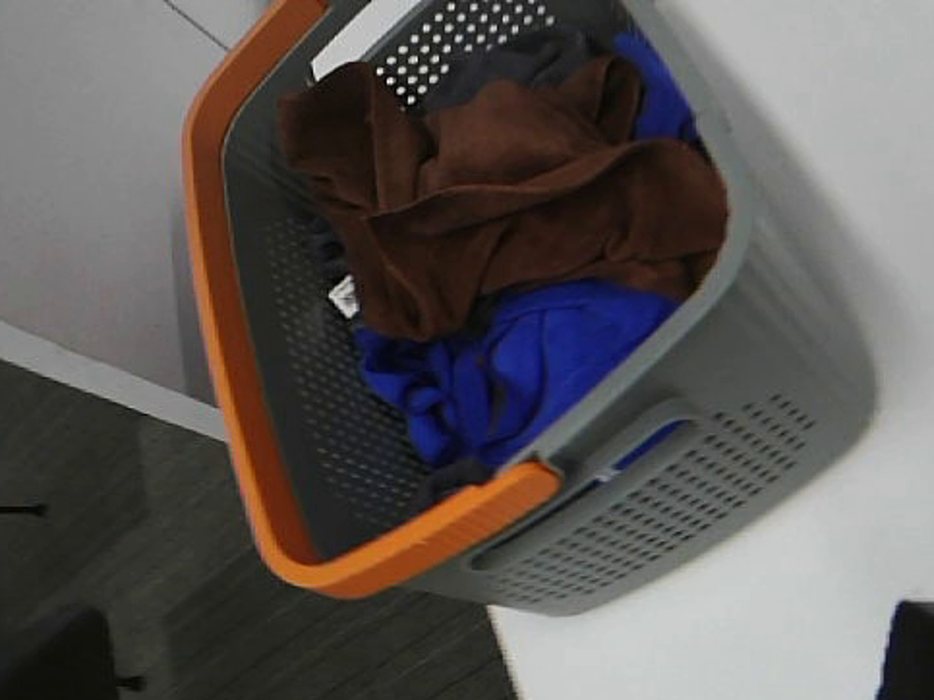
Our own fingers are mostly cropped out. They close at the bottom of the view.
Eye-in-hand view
L/R offset from the jaws to the grey perforated basket near (716, 486): 10.4 cm right
alignment offset from the gripper axis to the towel near (521, 184): 1.7 cm right / 1.2 cm up
axial distance tip to the towel near (521, 184): 40.4 cm
